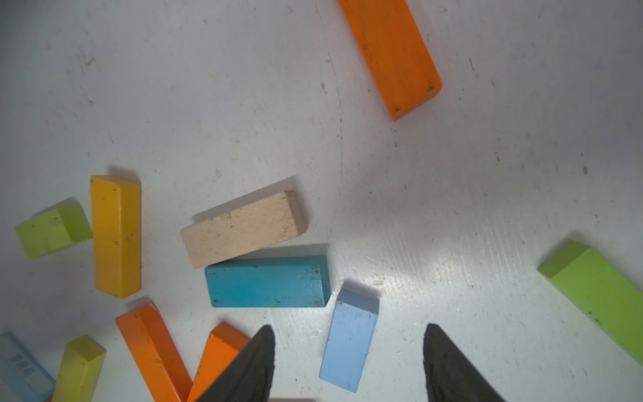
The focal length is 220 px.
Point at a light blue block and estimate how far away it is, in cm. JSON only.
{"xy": [349, 339], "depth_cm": 14.3}
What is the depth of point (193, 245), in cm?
15.9
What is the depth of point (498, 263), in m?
0.130
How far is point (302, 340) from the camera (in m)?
0.167
